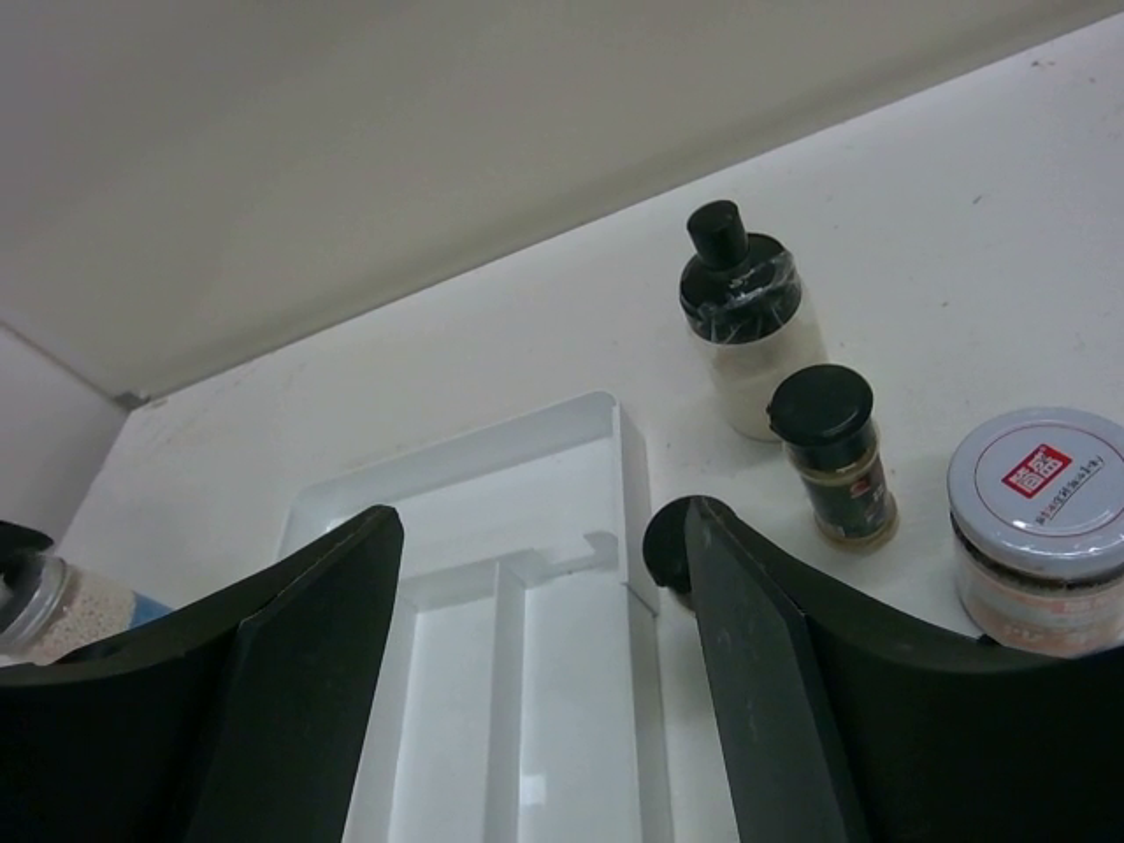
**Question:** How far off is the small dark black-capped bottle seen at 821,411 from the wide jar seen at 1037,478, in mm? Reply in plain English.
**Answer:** Taking depth into account, the wide jar seen at 1037,478 and the small dark black-capped bottle seen at 821,411 are 76 mm apart.

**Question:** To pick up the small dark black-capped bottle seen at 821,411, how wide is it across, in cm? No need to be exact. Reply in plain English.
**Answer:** For the small dark black-capped bottle seen at 821,411, the width is 3 cm.

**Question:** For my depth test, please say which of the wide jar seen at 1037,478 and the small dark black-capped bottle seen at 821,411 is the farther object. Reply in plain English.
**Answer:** From the camera's viewpoint, the farther of the wide jar seen at 1037,478 and the small dark black-capped bottle seen at 821,411 is the small dark black-capped bottle.

